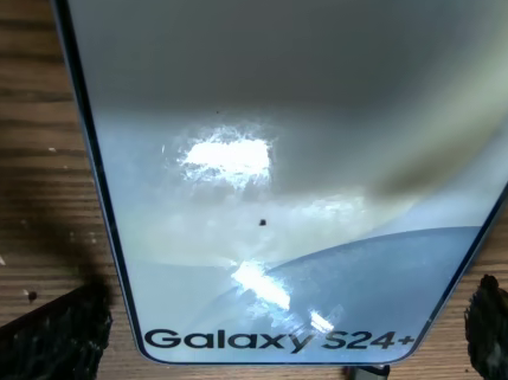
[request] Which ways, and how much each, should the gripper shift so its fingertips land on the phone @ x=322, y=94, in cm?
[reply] right 0.6cm, then up 5.6cm, then back 1.2cm
